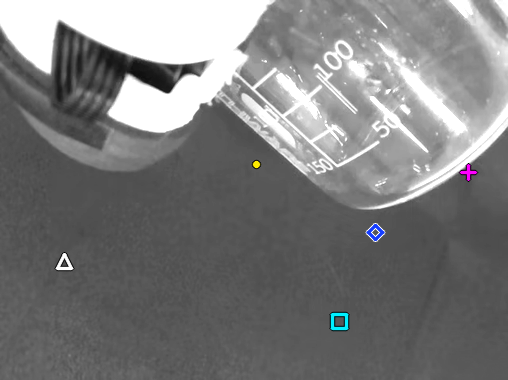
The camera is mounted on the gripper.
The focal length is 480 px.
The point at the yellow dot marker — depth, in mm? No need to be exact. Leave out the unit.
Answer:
287
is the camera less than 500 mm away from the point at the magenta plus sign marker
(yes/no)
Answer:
yes
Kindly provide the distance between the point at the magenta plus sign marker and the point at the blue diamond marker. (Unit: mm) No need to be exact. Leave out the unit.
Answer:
95
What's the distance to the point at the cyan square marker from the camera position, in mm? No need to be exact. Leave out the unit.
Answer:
305
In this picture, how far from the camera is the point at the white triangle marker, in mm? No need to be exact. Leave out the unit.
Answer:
240
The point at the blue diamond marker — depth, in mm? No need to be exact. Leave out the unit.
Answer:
322
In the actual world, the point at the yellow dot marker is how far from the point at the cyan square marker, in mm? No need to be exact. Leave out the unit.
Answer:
113
